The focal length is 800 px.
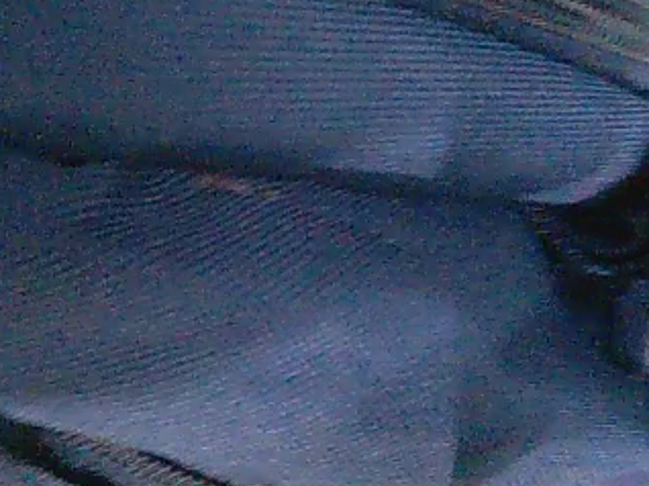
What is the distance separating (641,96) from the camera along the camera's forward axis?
0.347 ft

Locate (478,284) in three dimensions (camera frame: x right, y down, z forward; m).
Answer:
(0.019, 0.005, 0.104)

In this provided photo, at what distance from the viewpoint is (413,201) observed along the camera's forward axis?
0.323 feet

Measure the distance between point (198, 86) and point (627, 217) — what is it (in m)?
0.07

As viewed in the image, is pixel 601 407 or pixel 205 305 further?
pixel 601 407

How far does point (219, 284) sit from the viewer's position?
82 millimetres

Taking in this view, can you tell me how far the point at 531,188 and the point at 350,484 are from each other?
0.144 ft

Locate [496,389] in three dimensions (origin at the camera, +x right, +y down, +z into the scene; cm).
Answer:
(2.2, 1.9, 10.7)

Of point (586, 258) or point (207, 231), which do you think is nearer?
point (207, 231)

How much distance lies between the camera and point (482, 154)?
95 mm

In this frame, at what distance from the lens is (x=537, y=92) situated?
0.314 ft

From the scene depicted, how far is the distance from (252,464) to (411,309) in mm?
26

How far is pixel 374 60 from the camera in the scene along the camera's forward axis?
0.08 metres

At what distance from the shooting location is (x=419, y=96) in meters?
0.09

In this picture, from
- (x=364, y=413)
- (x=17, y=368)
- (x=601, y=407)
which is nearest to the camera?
(x=17, y=368)

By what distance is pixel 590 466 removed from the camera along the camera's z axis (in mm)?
117

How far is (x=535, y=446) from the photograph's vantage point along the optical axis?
0.363ft

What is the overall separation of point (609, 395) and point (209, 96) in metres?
0.08

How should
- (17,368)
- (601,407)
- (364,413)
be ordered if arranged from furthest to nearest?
(601,407), (364,413), (17,368)

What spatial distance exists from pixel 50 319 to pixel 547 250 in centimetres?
7.3

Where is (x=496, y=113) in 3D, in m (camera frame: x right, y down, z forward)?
(0.019, -0.015, 0.093)
